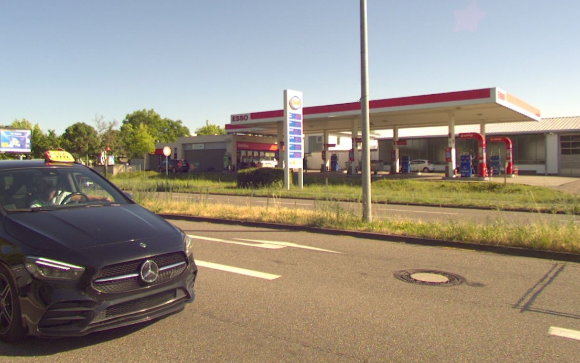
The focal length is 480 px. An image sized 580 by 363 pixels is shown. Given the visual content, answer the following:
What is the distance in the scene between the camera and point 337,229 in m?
9.74

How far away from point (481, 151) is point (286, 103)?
71.2ft

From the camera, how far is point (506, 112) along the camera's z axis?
127 ft

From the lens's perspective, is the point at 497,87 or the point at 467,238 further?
the point at 497,87

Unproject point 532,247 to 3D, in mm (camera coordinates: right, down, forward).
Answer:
(3723, 972, 7949)

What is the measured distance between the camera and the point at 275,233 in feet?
32.5

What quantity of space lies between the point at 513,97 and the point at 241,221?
31.2m

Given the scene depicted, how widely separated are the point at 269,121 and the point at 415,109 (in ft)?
43.1

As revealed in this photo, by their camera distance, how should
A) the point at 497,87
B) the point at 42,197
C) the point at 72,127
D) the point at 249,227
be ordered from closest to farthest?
the point at 42,197 → the point at 249,227 → the point at 497,87 → the point at 72,127

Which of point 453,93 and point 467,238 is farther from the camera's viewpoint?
point 453,93

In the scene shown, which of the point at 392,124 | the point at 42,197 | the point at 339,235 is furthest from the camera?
the point at 392,124

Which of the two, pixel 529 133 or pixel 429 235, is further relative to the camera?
pixel 529 133

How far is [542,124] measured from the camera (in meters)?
56.8

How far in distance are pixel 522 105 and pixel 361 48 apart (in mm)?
33151

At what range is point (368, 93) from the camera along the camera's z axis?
9996 millimetres

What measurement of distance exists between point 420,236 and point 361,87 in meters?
3.07

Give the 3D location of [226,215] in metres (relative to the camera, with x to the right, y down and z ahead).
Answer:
(-1.57, 0.80, 11.59)

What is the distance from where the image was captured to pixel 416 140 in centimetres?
5949

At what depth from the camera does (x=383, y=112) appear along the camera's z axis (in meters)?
36.6

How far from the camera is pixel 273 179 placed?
105 ft

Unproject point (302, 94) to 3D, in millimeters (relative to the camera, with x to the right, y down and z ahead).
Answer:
(806, -5837, 32900)

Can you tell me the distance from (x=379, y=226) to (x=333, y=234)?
884mm

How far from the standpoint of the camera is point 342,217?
1039 cm
